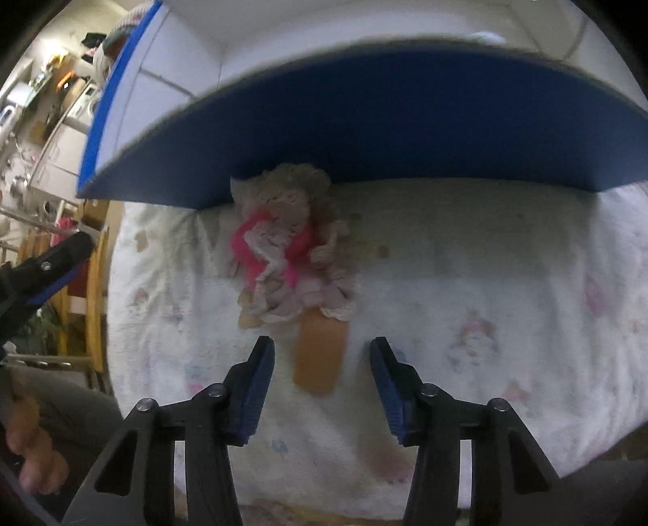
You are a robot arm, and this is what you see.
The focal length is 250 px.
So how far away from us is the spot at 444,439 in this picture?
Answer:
I'd say 5.4 centimeters.
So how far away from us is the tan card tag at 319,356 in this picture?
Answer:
I'd say 12.8 centimeters.
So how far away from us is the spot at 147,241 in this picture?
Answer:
I'd say 21.0 centimeters.
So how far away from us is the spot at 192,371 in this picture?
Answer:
I'd say 15.7 centimeters.
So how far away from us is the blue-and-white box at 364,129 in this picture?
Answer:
I'd say 7.2 centimeters.
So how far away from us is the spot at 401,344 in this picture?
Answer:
I'd say 11.9 centimeters.
